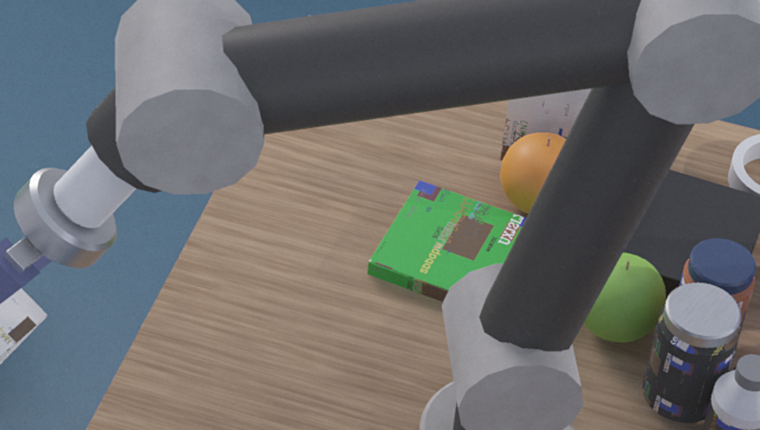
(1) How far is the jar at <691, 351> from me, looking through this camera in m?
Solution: Roughly 1.77m.
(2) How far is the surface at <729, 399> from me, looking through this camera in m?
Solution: Roughly 1.74m.
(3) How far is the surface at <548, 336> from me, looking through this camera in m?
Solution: Roughly 1.63m.
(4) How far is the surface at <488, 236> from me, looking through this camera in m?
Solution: Roughly 1.96m.
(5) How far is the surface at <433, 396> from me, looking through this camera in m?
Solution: Roughly 1.80m.
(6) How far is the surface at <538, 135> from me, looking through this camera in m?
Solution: Roughly 1.98m.
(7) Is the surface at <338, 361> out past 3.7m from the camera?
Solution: No.
